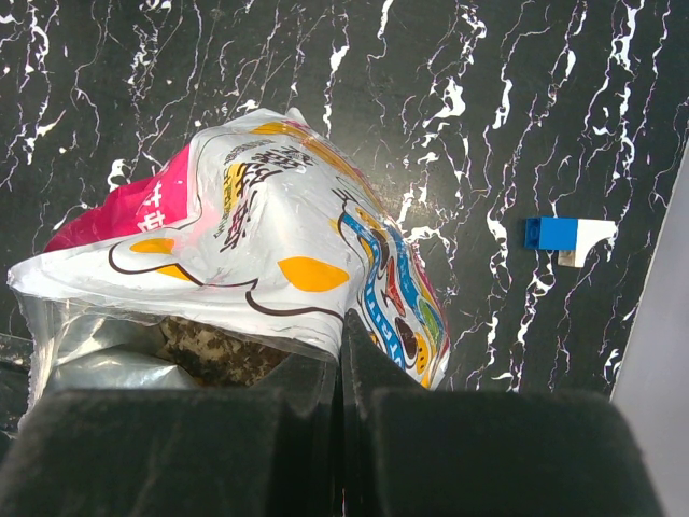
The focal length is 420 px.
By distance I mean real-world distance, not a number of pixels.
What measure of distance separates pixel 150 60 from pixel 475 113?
13.07 inches

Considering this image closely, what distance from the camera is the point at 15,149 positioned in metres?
0.413

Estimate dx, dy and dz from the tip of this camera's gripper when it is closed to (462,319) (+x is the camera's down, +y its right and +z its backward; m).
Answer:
(0.041, 0.127, -0.302)

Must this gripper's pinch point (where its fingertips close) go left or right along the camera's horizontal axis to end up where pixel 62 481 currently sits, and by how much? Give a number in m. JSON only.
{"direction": "left", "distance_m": 0.018}

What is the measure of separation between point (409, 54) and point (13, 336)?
1.630ft

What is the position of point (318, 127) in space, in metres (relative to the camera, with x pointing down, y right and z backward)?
(-0.137, -0.027, -0.428)

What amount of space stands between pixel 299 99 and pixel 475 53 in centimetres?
18.7

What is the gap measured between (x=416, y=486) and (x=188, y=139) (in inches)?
17.58

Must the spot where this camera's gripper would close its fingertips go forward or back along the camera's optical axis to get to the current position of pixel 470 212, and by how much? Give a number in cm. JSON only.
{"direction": "forward", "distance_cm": 29.4}

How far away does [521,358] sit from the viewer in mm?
458

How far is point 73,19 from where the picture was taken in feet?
1.337

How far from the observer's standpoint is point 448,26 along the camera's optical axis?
16.85 inches

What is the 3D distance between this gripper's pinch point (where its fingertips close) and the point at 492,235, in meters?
0.339

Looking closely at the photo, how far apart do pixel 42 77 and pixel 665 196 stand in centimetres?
65.7

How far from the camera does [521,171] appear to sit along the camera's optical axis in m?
0.443

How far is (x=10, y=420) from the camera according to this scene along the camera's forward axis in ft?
1.424

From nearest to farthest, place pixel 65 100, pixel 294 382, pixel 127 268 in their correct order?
pixel 294 382
pixel 127 268
pixel 65 100

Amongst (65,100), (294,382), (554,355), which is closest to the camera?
(294,382)

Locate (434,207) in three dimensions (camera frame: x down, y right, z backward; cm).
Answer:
(-5.8, 9.3, -44.0)

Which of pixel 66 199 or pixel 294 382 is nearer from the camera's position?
pixel 294 382

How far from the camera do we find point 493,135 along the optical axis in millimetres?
438

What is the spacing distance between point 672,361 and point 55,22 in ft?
2.329

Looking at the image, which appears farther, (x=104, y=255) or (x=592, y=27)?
(x=592, y=27)

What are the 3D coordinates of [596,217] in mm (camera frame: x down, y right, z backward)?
(-49, 271, -451)

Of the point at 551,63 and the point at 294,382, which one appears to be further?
the point at 551,63

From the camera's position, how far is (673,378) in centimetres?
43.1

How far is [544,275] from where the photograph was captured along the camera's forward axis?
0.452m
